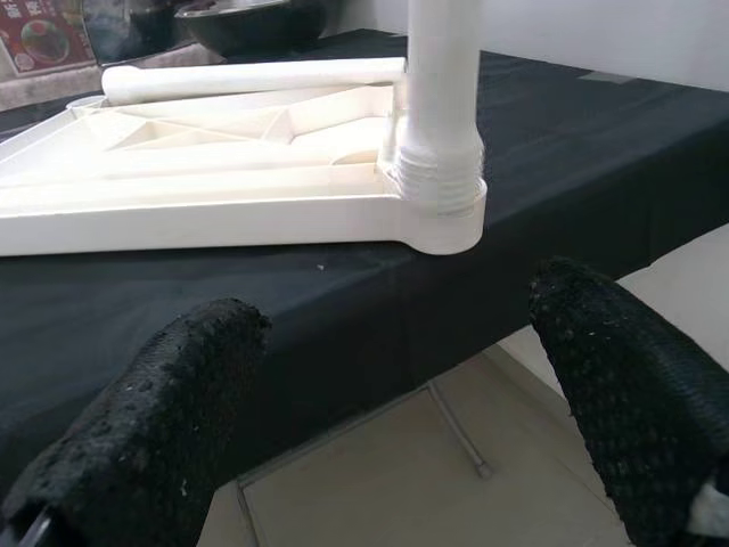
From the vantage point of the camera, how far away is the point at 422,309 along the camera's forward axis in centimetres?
29.2

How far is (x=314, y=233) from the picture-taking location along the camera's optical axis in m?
0.310

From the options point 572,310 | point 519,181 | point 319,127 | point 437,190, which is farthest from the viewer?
point 319,127

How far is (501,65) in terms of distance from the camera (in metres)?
0.645

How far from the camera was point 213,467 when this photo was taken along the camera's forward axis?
0.076 m

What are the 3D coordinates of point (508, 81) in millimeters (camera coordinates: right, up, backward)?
(166, 239, -577)

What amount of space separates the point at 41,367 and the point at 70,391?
3.2 centimetres

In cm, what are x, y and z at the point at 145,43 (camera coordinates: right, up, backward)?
(-52.5, 52.3, -104.8)

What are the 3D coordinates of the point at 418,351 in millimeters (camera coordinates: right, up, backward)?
(29, -51, -304)

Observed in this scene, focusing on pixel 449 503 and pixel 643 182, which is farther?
pixel 449 503

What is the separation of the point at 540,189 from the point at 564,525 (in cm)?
68.3

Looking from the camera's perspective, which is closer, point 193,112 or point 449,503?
point 193,112

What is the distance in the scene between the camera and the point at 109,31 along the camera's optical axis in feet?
3.309

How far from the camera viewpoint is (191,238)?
314 millimetres

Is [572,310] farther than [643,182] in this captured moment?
No

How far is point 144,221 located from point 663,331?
31.6 cm

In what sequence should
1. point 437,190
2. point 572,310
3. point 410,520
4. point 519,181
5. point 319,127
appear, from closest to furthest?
point 572,310 < point 437,190 < point 519,181 < point 319,127 < point 410,520

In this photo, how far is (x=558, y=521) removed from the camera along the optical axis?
78.6 centimetres

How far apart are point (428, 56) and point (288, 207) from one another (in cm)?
12.8

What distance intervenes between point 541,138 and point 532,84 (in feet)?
0.580

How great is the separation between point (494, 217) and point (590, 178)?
0.092 m

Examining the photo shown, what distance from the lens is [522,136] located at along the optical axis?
425 mm

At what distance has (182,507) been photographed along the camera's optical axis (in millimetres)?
66
